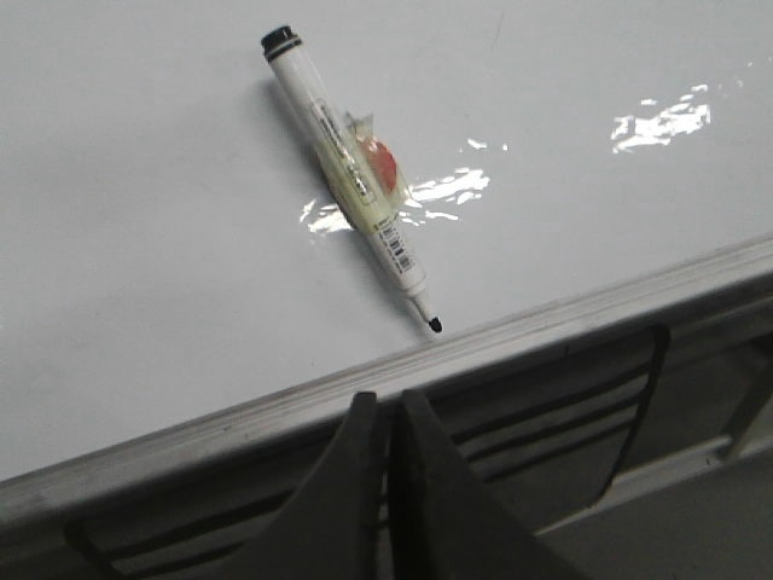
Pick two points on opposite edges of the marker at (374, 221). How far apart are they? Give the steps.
Real size: about 13.6 cm
Edges: (270, 32), (435, 331)
Apparent size = sqrt((435 - 270)^2 + (331 - 32)^2) = 342 px
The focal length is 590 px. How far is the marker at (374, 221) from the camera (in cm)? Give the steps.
Distance = focal length * real size / apparent size = 590 * 13.6 / 342 = 23.5 cm
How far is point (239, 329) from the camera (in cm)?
25.8
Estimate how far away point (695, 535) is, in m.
0.996
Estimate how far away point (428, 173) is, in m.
0.263
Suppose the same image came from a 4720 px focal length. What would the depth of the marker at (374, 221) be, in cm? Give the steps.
Distance = focal length * real size / apparent size = 4720 * 13.6 / 342 = 187.7 cm
